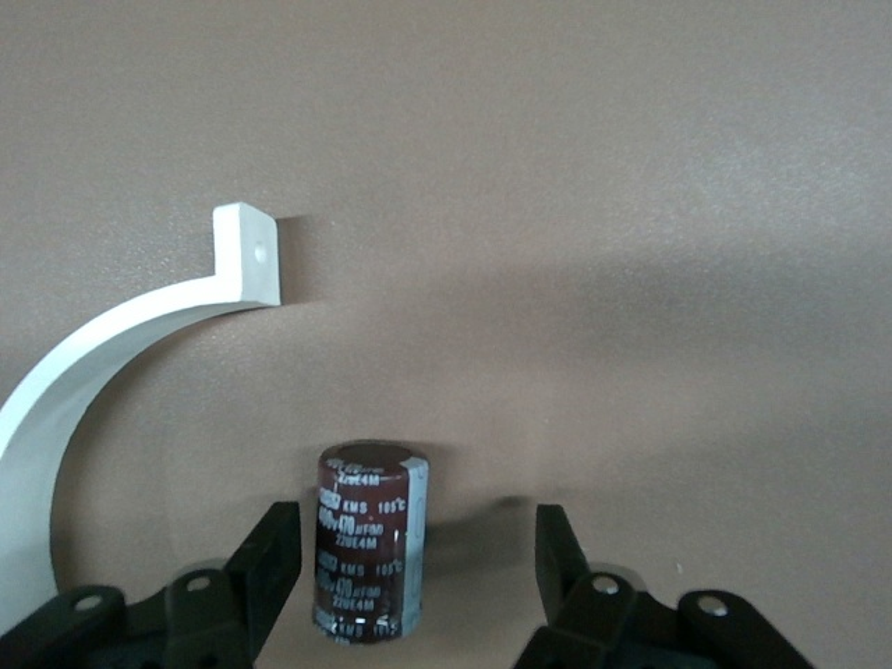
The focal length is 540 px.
Measured from the camera, the cylindrical capacitor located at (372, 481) is 14 centimetres away.
Lining the jaws up with the cylindrical capacitor requires a translation of 1 centimetre to the left and 3 centimetres up.
